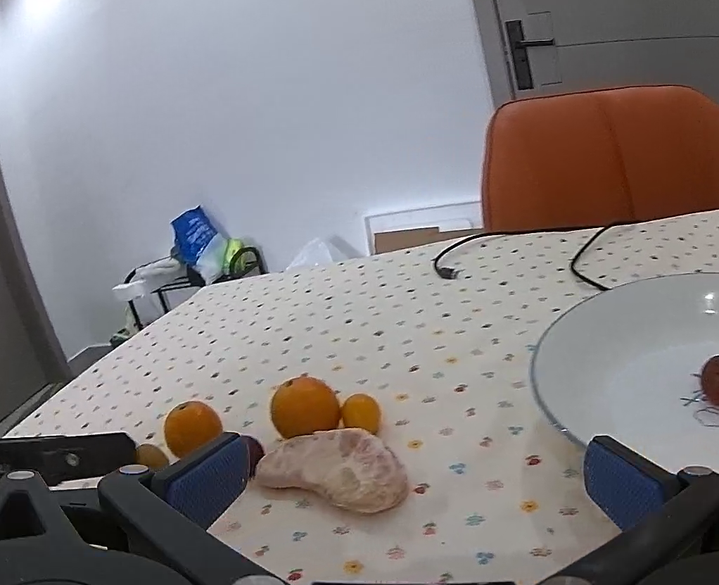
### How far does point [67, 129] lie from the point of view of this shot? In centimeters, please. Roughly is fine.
228

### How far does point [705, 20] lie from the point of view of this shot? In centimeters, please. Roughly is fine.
129

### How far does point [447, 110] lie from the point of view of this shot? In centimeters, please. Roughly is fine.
172

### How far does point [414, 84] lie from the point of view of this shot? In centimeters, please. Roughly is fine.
172

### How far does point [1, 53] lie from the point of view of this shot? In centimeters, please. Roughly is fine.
226

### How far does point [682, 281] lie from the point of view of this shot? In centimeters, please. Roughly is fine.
30

